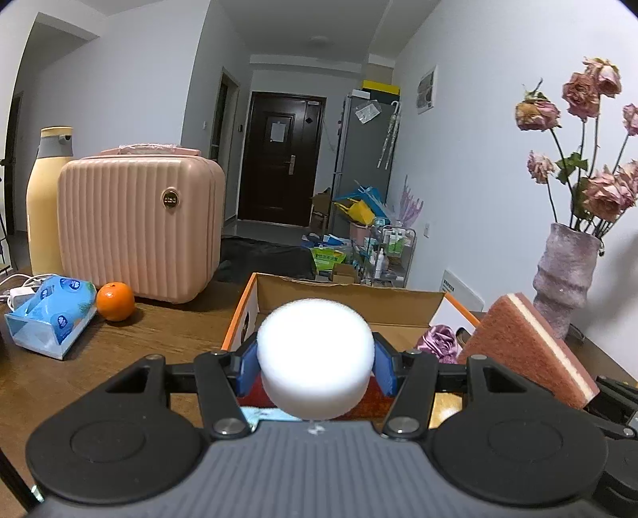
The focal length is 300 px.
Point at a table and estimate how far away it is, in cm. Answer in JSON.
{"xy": [160, 335], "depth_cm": 37.5}
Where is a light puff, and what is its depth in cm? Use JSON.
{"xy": [314, 350], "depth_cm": 12.0}
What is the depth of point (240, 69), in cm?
341.7
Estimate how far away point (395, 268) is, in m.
2.086
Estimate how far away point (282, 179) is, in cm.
464.3
